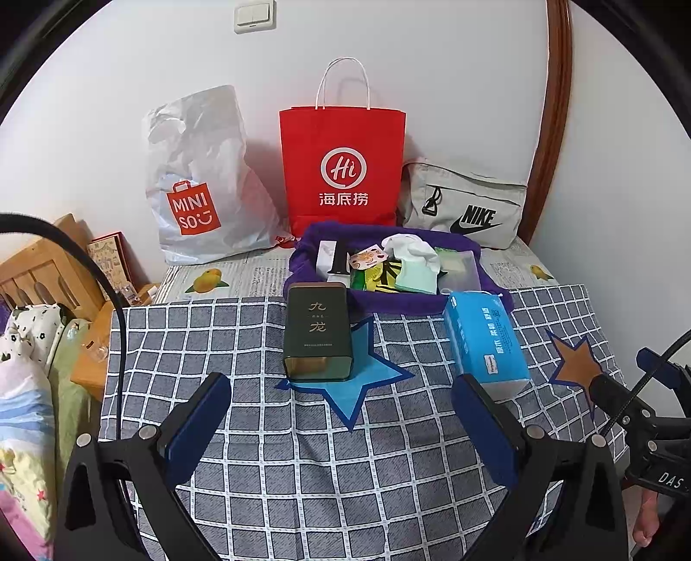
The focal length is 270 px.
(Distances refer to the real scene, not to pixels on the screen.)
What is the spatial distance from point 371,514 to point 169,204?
1.774 feet

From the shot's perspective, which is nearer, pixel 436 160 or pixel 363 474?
pixel 363 474

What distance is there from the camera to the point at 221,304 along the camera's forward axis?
38.8 centimetres

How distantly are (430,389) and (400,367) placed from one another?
0.052 metres

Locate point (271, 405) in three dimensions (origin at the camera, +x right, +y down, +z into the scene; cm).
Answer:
(-8.5, 12.9, 30.0)

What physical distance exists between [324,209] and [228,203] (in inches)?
7.86

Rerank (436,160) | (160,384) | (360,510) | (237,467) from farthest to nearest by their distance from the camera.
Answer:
1. (436,160)
2. (160,384)
3. (237,467)
4. (360,510)

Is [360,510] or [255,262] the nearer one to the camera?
[360,510]

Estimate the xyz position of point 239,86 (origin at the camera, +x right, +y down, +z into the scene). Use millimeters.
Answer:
(-223, -471, 411)

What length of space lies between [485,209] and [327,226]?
35.8 cm

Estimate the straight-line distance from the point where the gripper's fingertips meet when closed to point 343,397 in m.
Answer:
0.201

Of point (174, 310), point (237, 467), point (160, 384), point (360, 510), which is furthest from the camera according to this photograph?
point (174, 310)

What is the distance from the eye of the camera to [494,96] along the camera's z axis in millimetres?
452

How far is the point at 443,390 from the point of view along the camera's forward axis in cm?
31.2

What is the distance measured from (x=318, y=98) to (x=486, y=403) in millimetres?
621

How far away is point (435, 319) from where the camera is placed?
40.5cm

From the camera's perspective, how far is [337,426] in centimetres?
28.3

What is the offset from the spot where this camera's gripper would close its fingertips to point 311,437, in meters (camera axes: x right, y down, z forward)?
(-0.033, 0.121, 0.140)

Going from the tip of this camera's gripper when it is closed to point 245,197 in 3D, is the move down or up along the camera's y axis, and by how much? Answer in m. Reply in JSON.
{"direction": "up", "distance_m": 0.211}

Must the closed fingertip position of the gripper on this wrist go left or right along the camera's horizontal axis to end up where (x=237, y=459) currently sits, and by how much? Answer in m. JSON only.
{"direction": "left", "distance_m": 0.115}

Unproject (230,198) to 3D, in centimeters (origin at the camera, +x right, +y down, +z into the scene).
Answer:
(-18.3, -16.9, 39.1)

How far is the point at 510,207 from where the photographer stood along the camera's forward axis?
1.702ft

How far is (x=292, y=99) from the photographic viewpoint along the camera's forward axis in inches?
17.90

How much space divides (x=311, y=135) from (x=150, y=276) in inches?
27.17

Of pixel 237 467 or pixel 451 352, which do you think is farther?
pixel 451 352

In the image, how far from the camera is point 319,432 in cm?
27.6

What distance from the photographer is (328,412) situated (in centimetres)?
29.6
